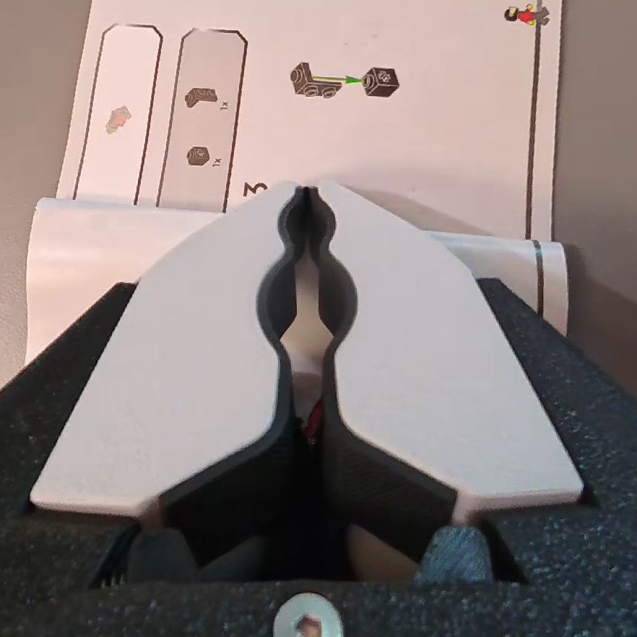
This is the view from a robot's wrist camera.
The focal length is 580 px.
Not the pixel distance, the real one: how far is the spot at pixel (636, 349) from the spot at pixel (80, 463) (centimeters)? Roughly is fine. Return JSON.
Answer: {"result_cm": 12}
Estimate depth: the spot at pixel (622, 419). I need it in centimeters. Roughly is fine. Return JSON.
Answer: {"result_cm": 8}
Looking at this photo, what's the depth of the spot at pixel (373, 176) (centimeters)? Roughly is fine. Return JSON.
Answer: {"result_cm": 14}
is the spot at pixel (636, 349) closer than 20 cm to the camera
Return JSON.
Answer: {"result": true}
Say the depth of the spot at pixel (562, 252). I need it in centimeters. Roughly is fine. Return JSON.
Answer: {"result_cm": 14}
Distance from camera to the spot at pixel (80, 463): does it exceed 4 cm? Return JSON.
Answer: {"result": true}
